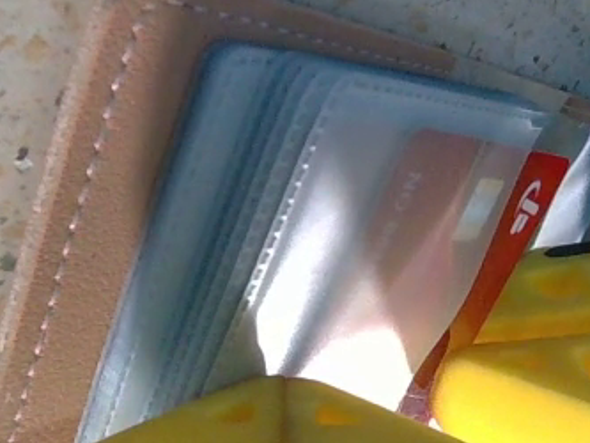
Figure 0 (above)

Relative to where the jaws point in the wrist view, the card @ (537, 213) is 0.4in up.
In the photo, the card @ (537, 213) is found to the right of the gripper.
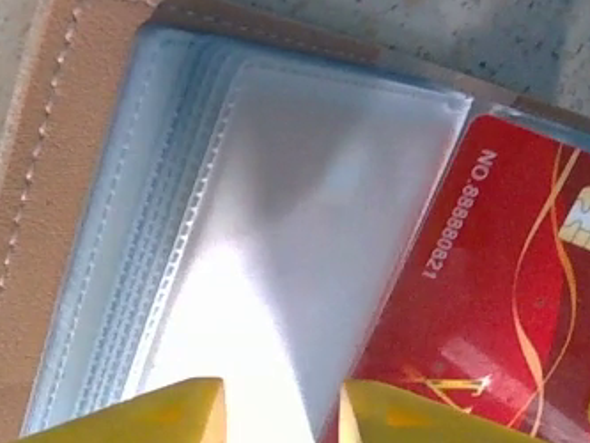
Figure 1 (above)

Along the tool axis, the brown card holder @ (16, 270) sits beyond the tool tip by 0.3in.
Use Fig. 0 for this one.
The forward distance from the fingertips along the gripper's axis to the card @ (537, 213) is 1.4in.
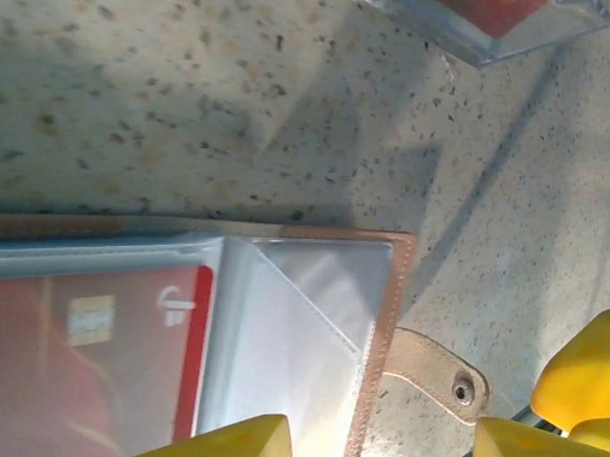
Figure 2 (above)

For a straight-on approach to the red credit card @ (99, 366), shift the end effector 2.4in left and 0.3in up.
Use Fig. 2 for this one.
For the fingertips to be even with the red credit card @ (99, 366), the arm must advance 0.4in.
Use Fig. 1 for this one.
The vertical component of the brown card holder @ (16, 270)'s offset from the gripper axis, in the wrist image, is 0.7in up.
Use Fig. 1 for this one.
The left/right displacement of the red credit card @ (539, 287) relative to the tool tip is 1.9in right.
